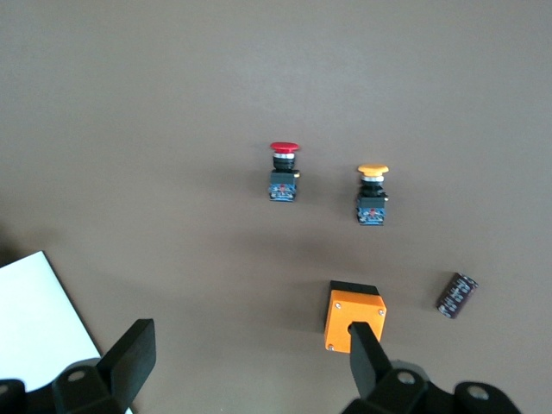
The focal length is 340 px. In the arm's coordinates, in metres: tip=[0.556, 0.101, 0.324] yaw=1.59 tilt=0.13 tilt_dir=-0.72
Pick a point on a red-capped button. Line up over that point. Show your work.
Red-capped button: pixel (280, 147)
Going straight down, the gripper lands at: (288, 202)
Gap right in the picture ≈ -0.007 m
Gap up in the picture ≈ 0.079 m
Picture right, in the arm's axes = (cos(yaw), sin(yaw)) = (cos(1.59), sin(1.59)) = (-0.019, 1.000)
Picture up, in the arm's axes = (-sin(yaw), cos(yaw)) = (-1.000, -0.019)
Move = gap right * picture right + gap up * picture up = -0.007 * (-0.019, 1.000) + 0.079 * (-1.000, -0.019) = (-0.079, -0.009) m
New position = tip + move = (0.556, 0.101) + (-0.079, -0.009) = (0.477, 0.092) m
Distance to move = sqrt((-0.079)^2 + (-0.009)^2) = 0.080 m
Lined up before moving (within 0.02 m)? 0.080 >= 0.02, so no
